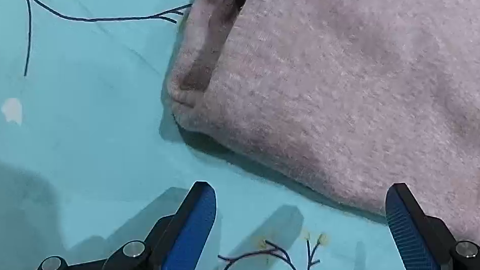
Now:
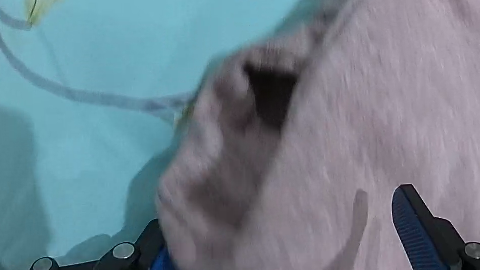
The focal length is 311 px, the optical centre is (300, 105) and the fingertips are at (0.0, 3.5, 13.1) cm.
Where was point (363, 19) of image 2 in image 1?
out of view
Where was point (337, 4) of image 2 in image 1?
out of view
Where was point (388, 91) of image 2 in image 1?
out of view
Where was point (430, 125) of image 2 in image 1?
[382, 1]
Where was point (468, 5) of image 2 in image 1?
out of view
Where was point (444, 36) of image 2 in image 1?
out of view
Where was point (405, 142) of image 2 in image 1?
[357, 10]
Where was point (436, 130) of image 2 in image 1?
[389, 6]
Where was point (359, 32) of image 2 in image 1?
out of view
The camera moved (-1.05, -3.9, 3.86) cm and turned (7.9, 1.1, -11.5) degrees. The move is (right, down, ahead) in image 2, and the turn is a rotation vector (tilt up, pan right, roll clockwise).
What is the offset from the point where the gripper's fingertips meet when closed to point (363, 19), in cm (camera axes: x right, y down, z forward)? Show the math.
Same point in image 1: out of view, so can't triangulate
Estimated depth ≈ 14.1 cm
Right of the camera ≈ 3.0 cm
Down from the camera ≈ -4.1 cm
From the fingertips = (right, down, depth) − fingertips = (3.0, -4.1, 14.1) − (0.0, 3.5, 13.1) = (3.0, -7.6, 1.0) cm
Is that point where the fingertips would close? no
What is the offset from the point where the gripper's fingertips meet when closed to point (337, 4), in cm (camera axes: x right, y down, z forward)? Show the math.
Same point in image 1: out of view, so can't triangulate
Estimated depth ≈ 14.4 cm
Right of the camera ≈ 1.8 cm
Down from the camera ≈ -4.8 cm
From the fingertips = (right, down, depth) − fingertips = (1.8, -4.8, 14.4) − (0.0, 3.5, 13.1) = (1.8, -8.3, 1.3) cm
Is that point where the fingertips would close? no
